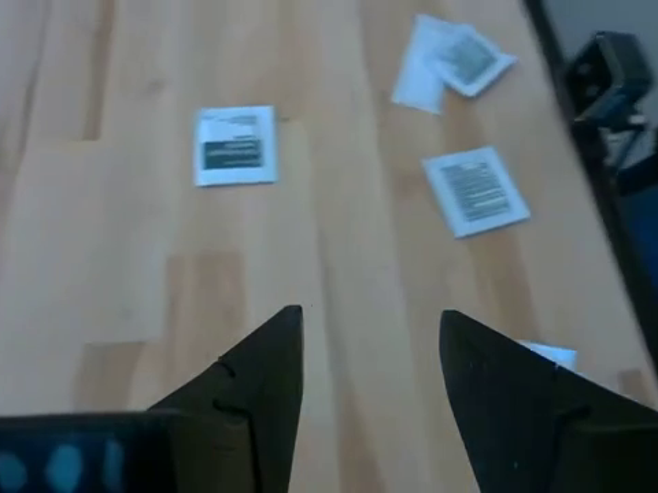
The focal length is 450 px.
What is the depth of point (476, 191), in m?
0.29
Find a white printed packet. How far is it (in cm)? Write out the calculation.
Pixel: (468, 62)
Edges: (443, 43), (492, 80)
Apparent span = sqrt((492 - 443)**2 + (80 - 43)**2) = 61 px
Actual span ~ 4.7 cm
Depth = focal length * actual span / apparent span = 450 * 4.7 / 61 = 34.7 cm
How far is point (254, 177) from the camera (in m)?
0.28
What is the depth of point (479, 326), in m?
0.10
